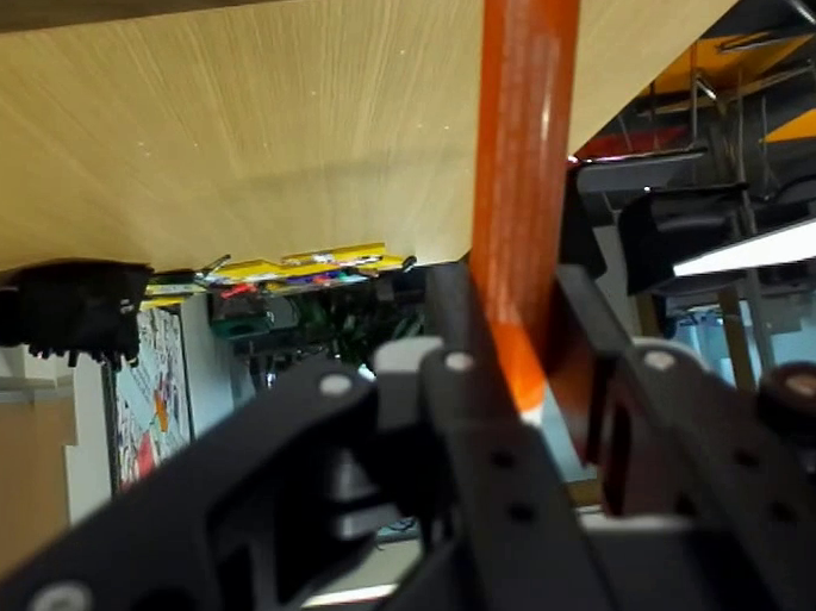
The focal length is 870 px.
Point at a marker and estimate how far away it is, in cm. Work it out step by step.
Location: (531, 85)
Opposite edges: (478, 128), (568, 134)
Span in pixels = √((568 - 478)² + (134 - 128)²) = 90 px
Physical span ≈ 1.5 cm
Distance from the camera = focal length · physical span / span in pixels = 870 · 1.5 / 90 = 14.5 cm
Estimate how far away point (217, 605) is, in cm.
8.6
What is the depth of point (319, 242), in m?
1.476
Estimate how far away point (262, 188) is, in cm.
101.9
